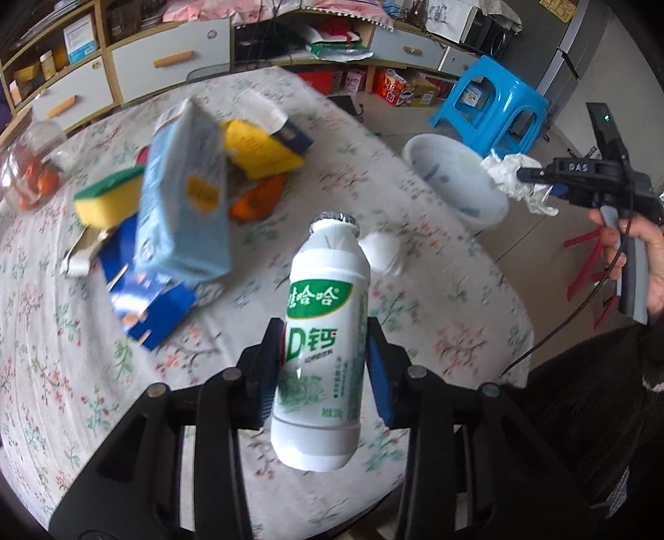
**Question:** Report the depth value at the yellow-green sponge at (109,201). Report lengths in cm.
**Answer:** It's about 12.4 cm away.

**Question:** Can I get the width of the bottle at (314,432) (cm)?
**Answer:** Best guess: 3.3 cm.

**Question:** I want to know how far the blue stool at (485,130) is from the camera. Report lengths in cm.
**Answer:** The depth is 73.2 cm.

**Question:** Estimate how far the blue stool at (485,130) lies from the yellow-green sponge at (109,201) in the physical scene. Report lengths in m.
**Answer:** 1.081 m or so.

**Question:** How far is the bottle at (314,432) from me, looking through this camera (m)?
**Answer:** Depth: 0.078 m.

